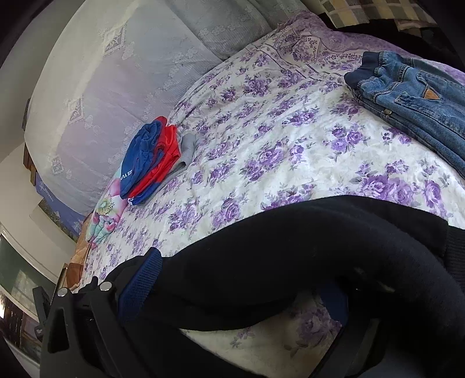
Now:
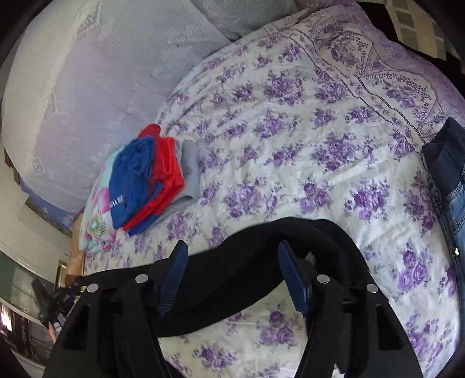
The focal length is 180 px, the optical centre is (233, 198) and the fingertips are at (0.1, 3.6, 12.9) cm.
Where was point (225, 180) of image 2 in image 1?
[210, 146]
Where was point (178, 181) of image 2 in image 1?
[175, 152]
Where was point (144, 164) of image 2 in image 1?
[151, 137]
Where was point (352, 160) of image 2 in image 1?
[292, 105]
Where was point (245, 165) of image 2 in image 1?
[224, 133]
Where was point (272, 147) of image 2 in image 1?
[244, 120]
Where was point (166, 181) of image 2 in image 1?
[167, 151]
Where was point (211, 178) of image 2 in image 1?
[200, 149]
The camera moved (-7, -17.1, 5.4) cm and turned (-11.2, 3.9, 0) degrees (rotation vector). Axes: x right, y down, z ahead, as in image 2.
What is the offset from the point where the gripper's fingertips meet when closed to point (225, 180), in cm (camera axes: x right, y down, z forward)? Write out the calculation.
In image 1: (210, 146)
Lens distortion: small
Corrected for the turn = (210, 146) rotated by (11.2, -3.9, 0) degrees = (195, 104)
Shift in y = 104 - 180 = -76 px
Pixels from centre = 104 - 198 = -94 px
Depth = (focal length * move down - pixels from centre * move ahead) / shift = (180 * (-17.1) - (-94) * 5.4) / (-76) = (-3078 - (-507.6)) / (-76) = -2570.4 / (-76) = 33.8 cm
Right of the camera = (x - centre x) * depth / focal length = (225 - 233) * 33.8 / 180 = -1.5 cm
Down from the camera = (y - centre y) * depth / focal length = (180 - 198) * 33.8 / 180 = -3.4 cm
From the fingertips = (right, down, depth) - fingertips = (-1.5, -3.4, 33.8) - (0.1, 3.6, 12.9) = (-1.6, -7.0, 20.9) cm
Would closing now pinch that exact spot? no
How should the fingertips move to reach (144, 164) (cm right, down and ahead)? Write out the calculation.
In image 1: (151, 137)
Lens distortion: too large to triangulate
Depth by eye ≈ 30.6 cm
Right of the camera ≈ -17.0 cm
Down from the camera ≈ -6.4 cm
From the fingertips = (right, down, depth) - fingertips = (-17.0, -6.4, 30.6) - (0.1, 3.6, 12.9) = (-17.1, -10.0, 17.7) cm
Would closing now pinch that exact spot? no
